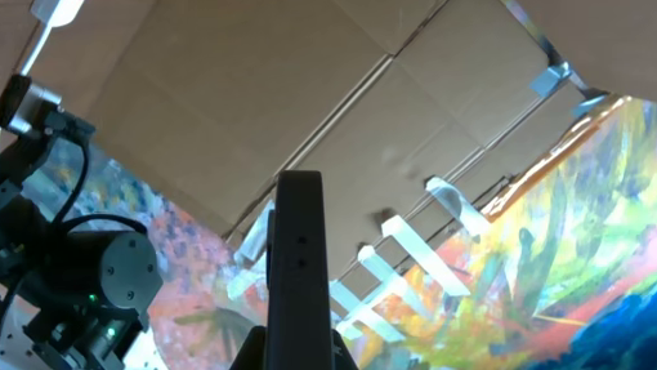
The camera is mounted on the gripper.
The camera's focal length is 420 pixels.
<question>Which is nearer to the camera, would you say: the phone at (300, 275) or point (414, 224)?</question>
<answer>It's the phone at (300, 275).</answer>
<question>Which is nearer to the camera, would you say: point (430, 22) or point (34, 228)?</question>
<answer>It's point (34, 228).</answer>
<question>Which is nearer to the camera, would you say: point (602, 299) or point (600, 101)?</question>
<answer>It's point (600, 101).</answer>
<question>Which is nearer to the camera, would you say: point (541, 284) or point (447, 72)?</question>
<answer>It's point (447, 72).</answer>
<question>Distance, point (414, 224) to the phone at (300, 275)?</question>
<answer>My estimate is 39.6 in.</answer>
